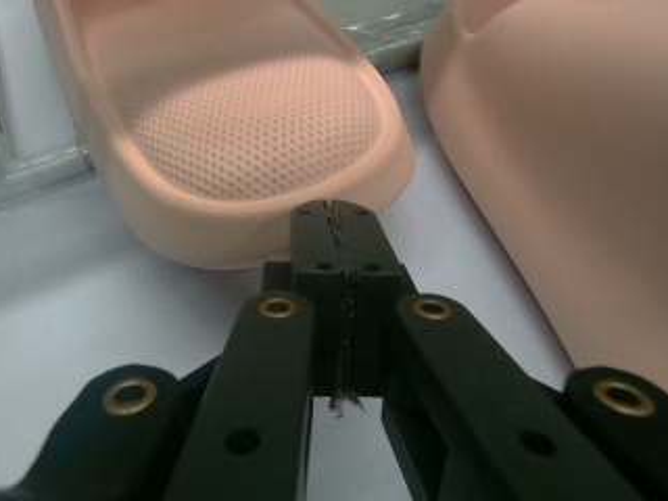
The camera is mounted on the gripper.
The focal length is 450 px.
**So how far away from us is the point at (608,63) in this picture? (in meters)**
Its depth is about 0.109 m.

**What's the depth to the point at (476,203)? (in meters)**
Somewhere near 0.158 m.

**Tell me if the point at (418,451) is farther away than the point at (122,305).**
Nope.

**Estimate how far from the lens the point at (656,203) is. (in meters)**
Roughly 0.101 m.

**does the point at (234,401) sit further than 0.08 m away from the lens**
Nope.

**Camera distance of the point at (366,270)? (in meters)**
0.083 m from the camera.

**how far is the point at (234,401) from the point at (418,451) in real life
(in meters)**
Straight line: 0.033 m.

